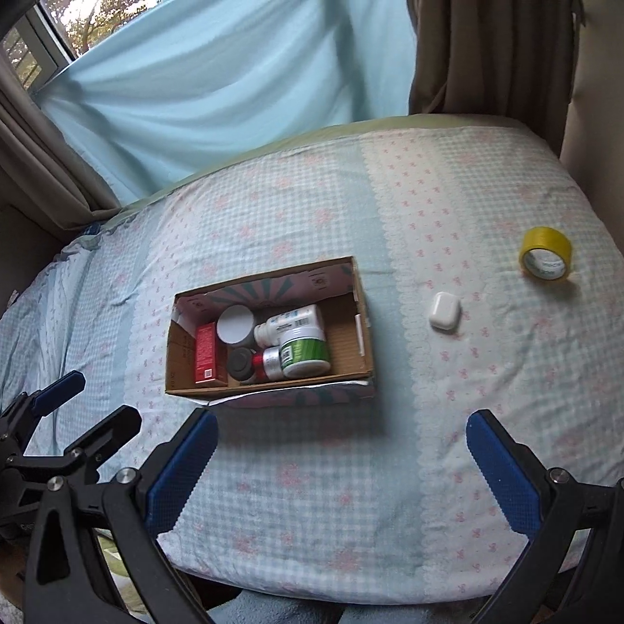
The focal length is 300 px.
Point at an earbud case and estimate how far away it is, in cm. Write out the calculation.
Pixel: (444, 311)
Edges: (430, 307), (459, 315)
Span in pixels = sqrt((459 - 430)^2 + (315 - 307)^2) = 30 px
Actual span ≈ 4.5 cm
Depth = focal length * actual span / span in pixels = 300 * 4.5 / 30 = 45.0 cm
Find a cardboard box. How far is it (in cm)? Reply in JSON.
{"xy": [270, 327], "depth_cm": 43.8}
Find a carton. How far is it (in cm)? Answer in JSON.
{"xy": [208, 355], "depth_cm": 44.7}
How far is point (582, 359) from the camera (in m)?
0.35
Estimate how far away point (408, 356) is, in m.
0.43
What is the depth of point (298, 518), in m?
0.36
